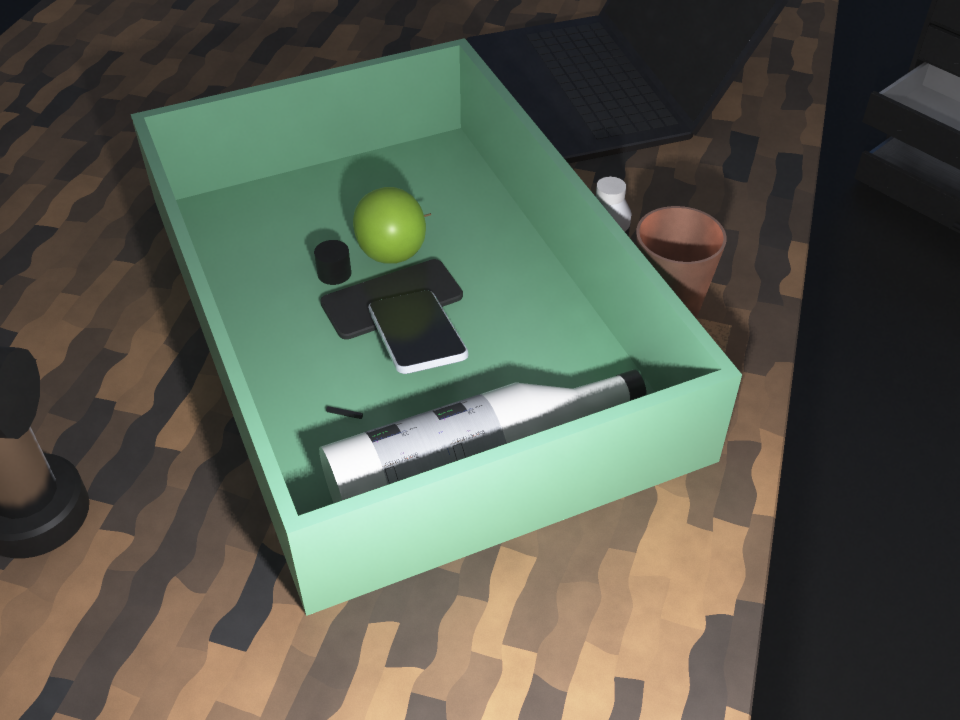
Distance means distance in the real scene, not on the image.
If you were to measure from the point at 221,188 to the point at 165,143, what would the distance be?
0.306 feet

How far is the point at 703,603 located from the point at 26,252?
2.712ft

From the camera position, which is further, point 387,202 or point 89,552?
point 387,202

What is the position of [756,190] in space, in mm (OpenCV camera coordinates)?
(331, -203, 1267)

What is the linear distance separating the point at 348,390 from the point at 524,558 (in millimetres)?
255

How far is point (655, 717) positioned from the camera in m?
0.82

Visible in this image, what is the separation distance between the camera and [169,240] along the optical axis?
1204 millimetres

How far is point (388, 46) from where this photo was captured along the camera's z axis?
149.3 cm

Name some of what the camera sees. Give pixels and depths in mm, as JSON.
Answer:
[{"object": "phone", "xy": [404, 281], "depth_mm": 1141}, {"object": "laptop", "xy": [627, 70], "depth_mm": 1425}]

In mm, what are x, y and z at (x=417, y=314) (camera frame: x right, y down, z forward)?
(-63, -46, 1075)

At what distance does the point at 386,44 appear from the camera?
58.91 inches

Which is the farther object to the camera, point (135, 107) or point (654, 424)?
point (135, 107)

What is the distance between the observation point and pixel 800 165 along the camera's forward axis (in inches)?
51.23

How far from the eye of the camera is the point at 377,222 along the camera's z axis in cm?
111.4

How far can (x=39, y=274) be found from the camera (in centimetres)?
116.6

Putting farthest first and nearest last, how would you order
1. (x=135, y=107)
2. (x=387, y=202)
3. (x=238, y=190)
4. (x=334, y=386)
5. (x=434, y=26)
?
(x=434, y=26), (x=135, y=107), (x=238, y=190), (x=387, y=202), (x=334, y=386)

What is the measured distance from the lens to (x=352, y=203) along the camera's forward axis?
1246 millimetres

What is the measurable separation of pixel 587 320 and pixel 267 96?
1.474 ft
